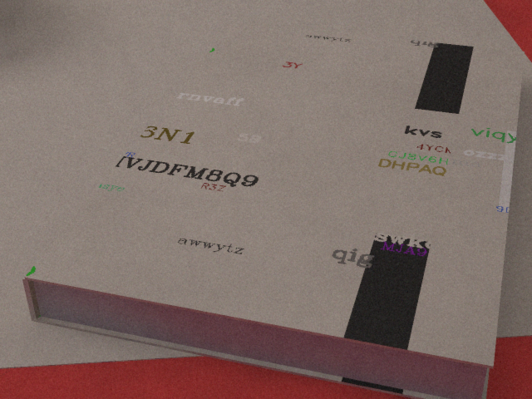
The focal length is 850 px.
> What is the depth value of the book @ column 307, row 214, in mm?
306 mm
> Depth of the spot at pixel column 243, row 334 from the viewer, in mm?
268 mm
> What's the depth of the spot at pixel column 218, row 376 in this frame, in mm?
268 mm
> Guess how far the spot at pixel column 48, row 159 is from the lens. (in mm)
378 mm
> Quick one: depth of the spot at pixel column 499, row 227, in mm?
298 mm
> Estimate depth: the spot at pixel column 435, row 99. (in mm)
378 mm
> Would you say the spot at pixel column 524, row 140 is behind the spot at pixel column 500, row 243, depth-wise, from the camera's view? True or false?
true
